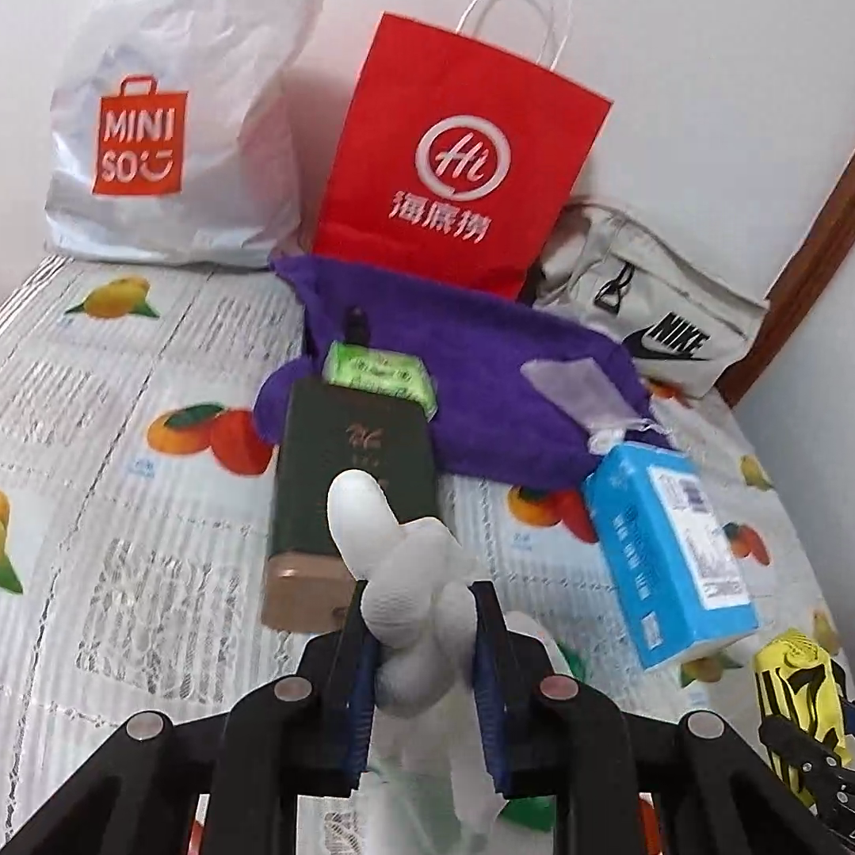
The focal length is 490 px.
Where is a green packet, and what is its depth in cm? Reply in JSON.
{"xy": [392, 374], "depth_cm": 33.5}
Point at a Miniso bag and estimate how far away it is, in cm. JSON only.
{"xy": [173, 152], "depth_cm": 27.6}
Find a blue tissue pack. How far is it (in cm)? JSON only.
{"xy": [683, 592], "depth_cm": 26.6}
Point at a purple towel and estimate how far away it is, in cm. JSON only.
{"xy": [485, 377], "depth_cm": 42.5}
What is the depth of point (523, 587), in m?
0.299
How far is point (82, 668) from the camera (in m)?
0.172
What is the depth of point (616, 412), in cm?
42.5
